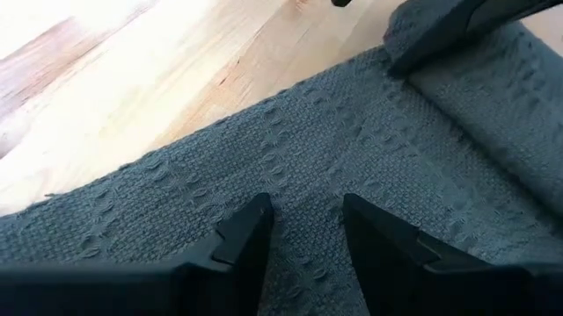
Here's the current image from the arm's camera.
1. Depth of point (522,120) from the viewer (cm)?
12.7
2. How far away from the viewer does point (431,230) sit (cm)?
11.5
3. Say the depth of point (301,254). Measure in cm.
10.8
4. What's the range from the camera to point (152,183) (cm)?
11.5
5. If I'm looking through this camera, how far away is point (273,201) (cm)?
11.6
